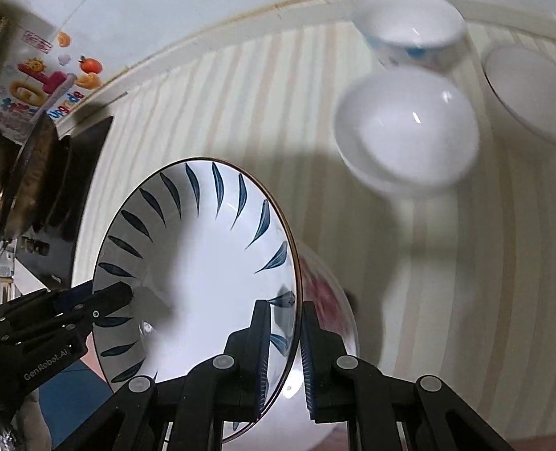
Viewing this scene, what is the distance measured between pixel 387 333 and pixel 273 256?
13.3cm

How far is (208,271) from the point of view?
0.165 m

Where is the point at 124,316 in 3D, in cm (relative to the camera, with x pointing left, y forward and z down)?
(11.5, 17.5, 6.7)

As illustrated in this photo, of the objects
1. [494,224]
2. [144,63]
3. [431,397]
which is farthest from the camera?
[144,63]

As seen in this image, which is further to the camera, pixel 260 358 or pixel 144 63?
pixel 144 63

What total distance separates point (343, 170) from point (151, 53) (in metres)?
0.440

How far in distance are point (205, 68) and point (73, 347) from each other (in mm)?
425

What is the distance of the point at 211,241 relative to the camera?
0.165 metres

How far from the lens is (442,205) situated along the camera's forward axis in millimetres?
208

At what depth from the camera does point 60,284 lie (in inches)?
17.45

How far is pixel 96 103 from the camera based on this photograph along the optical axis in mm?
540

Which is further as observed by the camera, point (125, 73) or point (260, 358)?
point (125, 73)

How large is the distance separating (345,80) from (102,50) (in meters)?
0.473

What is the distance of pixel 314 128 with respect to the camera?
0.278 meters

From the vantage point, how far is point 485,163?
0.644 ft

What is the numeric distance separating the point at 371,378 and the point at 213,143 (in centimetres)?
32.3

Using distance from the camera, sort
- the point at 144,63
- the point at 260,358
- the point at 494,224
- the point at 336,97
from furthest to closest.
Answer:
1. the point at 144,63
2. the point at 336,97
3. the point at 494,224
4. the point at 260,358

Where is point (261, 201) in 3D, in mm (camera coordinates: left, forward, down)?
(8, 139, -12)

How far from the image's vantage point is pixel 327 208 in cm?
25.1

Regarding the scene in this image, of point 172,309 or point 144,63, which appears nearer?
point 172,309

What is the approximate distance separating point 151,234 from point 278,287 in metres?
0.104

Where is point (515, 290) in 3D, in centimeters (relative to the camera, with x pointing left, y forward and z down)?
(-19.8, 16.2, 5.2)

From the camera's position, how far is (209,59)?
394 millimetres
